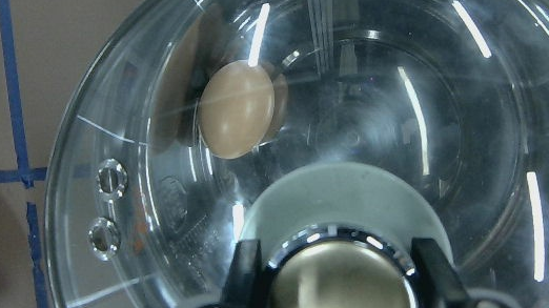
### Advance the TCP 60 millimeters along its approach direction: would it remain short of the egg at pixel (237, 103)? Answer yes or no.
yes

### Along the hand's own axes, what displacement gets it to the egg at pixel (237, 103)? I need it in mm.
In the end effector's own frame, reaching the egg at pixel (237, 103) takes a move of 46 millimeters to the left, 38 millimeters up and 115 millimeters forward.

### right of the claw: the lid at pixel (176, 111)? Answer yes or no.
no

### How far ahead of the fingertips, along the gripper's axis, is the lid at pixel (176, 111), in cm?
Only counting the approach direction, the lid at pixel (176, 111) is forward of the fingertip plane by 9 centimeters.

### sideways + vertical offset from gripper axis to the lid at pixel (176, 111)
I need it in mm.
To center the lid at pixel (176, 111) on the tool axis, the gripper moves 75 millimeters to the left and 36 millimeters up.

